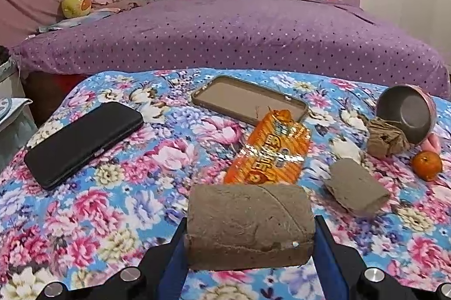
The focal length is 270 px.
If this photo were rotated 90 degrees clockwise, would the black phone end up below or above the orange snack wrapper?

Above

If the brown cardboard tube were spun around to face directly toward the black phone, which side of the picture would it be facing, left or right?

Left

